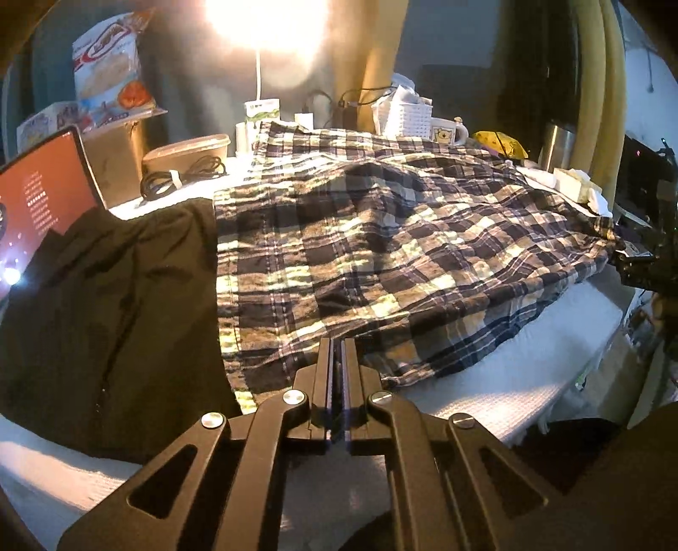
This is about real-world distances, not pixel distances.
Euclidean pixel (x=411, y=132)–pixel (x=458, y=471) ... 22.5 inches
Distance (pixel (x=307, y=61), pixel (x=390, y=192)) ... 14.8 inches
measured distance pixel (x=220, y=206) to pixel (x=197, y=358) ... 4.7 inches
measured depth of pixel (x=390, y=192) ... 9.1 inches
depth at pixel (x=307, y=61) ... 14.3 inches
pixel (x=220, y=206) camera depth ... 7.2 inches
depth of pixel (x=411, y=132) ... 18.5 inches
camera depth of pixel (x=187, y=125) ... 15.7 inches
